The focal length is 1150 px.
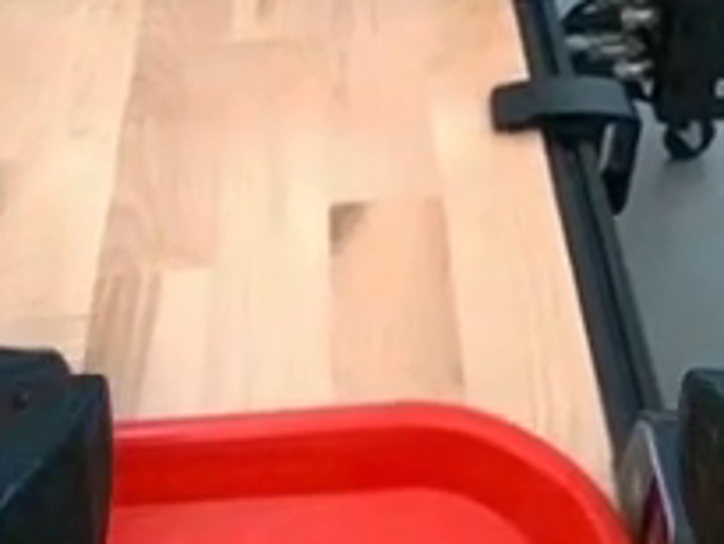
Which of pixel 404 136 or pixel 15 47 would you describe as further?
pixel 15 47

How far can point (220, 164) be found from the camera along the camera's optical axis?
1.646ft

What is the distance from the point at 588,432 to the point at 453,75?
20.5 centimetres

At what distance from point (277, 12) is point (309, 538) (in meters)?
0.30

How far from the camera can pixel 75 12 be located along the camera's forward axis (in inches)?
23.29

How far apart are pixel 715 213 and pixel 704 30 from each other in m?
1.02

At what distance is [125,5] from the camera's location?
23.38 inches

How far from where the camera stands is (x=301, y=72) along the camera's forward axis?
0.55 m

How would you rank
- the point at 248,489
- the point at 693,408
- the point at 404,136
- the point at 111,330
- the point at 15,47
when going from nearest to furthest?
the point at 693,408 < the point at 248,489 < the point at 111,330 < the point at 404,136 < the point at 15,47

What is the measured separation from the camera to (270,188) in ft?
1.60

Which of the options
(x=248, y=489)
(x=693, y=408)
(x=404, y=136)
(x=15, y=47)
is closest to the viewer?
(x=693, y=408)

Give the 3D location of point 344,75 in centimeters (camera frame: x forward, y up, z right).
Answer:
(54.1, 9.3, -0.9)

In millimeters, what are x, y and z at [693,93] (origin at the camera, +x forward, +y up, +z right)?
(753, 116, 214)

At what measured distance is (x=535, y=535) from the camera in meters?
0.36

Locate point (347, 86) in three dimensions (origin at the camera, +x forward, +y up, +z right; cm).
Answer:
(53.4, 8.7, -0.8)

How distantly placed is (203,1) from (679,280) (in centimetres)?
115.1

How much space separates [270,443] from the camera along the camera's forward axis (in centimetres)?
37.3

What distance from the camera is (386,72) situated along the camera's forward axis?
54.0cm

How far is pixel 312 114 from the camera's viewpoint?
0.52 m

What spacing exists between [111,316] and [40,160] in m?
0.11

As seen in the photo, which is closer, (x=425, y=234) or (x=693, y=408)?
(x=693, y=408)

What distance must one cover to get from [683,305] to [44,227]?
1.24 metres

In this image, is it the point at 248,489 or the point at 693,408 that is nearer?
the point at 693,408
